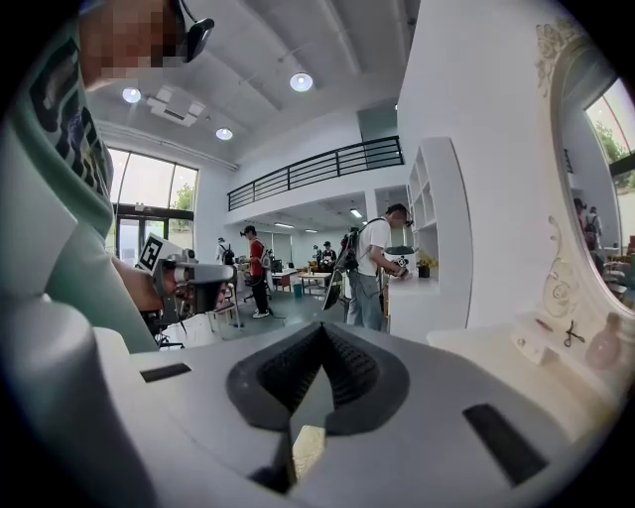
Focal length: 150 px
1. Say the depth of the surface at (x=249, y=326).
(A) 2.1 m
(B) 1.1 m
(A)
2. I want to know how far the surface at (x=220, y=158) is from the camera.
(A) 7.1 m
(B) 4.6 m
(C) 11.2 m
(B)
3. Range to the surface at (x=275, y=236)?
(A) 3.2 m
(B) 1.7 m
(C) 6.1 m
(C)
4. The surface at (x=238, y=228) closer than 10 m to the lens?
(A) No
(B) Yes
(B)
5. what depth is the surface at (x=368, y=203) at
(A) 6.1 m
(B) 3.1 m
(B)
